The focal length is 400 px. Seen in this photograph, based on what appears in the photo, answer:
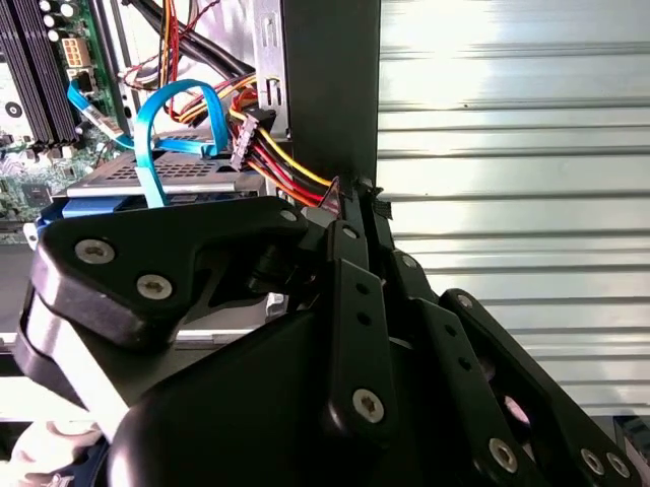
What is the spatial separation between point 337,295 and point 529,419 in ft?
0.176

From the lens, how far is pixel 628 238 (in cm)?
38.2

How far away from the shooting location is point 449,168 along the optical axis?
0.353 metres

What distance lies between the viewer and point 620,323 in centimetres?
43.1

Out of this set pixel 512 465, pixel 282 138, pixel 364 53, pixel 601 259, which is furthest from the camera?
pixel 601 259

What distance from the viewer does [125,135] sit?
0.278 meters

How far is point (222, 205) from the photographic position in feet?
0.336

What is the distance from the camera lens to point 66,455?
65.2 centimetres

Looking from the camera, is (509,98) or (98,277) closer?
(98,277)

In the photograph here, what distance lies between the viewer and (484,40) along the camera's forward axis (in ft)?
0.996

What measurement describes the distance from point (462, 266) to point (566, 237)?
10.0 centimetres

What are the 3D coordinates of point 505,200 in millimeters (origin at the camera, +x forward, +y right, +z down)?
(366, 166, -38)

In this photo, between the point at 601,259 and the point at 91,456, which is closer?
the point at 601,259

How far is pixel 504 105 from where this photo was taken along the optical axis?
1.072 feet

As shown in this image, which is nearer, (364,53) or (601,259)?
(364,53)

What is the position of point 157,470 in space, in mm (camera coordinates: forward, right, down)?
(50, -21, 29)

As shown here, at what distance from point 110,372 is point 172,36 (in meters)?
0.236

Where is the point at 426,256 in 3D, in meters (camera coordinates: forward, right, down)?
(0.395, 0.101, 0.014)

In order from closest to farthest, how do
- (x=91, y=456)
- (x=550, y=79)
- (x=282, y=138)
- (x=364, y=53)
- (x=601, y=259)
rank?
(x=364, y=53), (x=282, y=138), (x=550, y=79), (x=601, y=259), (x=91, y=456)

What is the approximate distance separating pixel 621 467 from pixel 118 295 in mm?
101

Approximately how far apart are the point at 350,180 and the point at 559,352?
0.413 m

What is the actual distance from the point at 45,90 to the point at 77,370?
319mm

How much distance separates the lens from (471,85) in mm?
320
